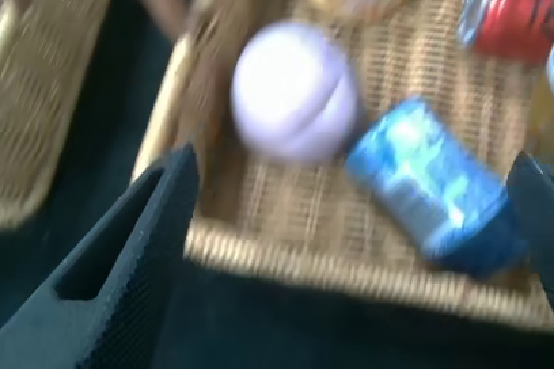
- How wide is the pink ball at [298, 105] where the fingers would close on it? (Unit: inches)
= 2.3
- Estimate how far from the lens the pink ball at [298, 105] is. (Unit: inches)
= 7.8
